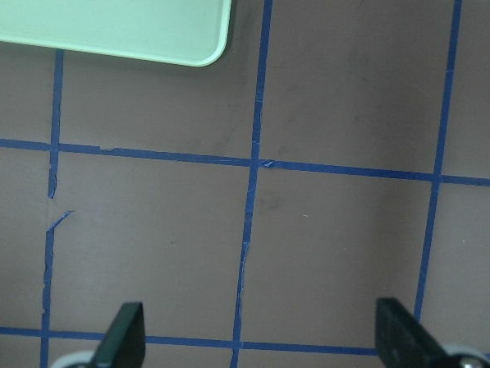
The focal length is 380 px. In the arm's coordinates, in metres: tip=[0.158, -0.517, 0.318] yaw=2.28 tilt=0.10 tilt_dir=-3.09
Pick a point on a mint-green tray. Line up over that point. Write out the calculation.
Mint-green tray: pixel (167, 18)
Spot straight below the gripper: (226, 211)
Offset right in the image: about -0.064 m
Offset up in the image: about 0.233 m
Image right, in the arm's axes = (cos(yaw), sin(yaw)) = (cos(2.28), sin(2.28)) = (-0.651, 0.759)
Image up, in the arm's axes = (-sin(yaw), cos(yaw)) = (-0.759, -0.651)
Move = offset right * image right + offset up * image up = -0.064 * (-0.651, 0.759) + 0.233 * (-0.759, -0.651) = (-0.135, -0.200) m
Target = tip + move = (0.158, -0.517) + (-0.135, -0.200) = (0.023, -0.717) m
Length of the move = sqrt((-0.135)^2 + (-0.200)^2) = 0.241 m
Lined up before the move (within 0.02 m)? 0.241 >= 0.02, so no
